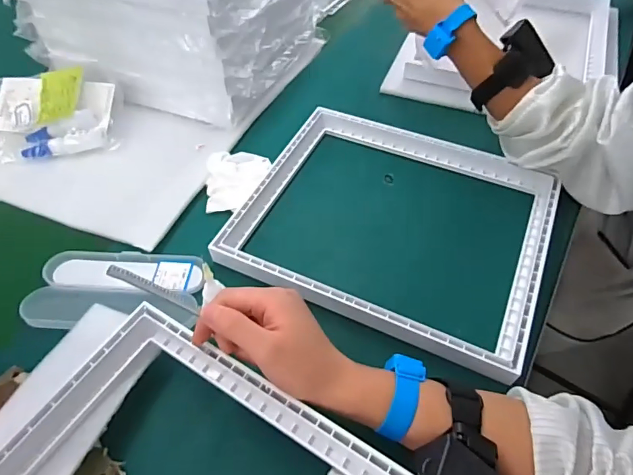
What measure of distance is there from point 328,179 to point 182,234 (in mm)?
201

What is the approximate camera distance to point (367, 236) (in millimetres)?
614

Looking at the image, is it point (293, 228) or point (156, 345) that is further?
point (293, 228)

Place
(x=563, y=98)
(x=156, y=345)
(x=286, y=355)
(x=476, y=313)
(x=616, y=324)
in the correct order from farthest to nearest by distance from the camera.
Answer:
(x=616, y=324)
(x=476, y=313)
(x=563, y=98)
(x=156, y=345)
(x=286, y=355)

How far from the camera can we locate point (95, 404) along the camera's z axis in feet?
1.215

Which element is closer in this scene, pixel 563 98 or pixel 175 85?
pixel 563 98

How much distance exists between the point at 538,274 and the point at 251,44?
1.445ft

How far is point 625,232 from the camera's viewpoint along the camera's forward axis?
71.7cm

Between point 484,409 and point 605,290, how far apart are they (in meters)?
0.544

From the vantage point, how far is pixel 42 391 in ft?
1.267

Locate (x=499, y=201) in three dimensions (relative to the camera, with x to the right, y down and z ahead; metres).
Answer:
(0.228, -0.045, 0.571)

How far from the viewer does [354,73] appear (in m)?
0.736

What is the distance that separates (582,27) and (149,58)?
69.6cm

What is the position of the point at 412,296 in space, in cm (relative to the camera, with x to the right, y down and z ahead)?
(12.6, 7.7, 59.9)

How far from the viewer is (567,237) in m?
0.508

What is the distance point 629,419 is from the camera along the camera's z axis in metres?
0.939

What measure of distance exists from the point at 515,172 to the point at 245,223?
337 millimetres

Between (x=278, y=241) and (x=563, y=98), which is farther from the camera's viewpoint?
(x=278, y=241)

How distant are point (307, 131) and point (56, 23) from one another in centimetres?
39.4

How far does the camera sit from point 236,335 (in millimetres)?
334

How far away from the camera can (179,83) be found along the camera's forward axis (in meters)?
0.625

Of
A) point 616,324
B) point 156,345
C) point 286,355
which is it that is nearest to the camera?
point 286,355

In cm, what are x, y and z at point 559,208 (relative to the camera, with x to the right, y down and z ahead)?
(27.1, -3.3, 51.2)
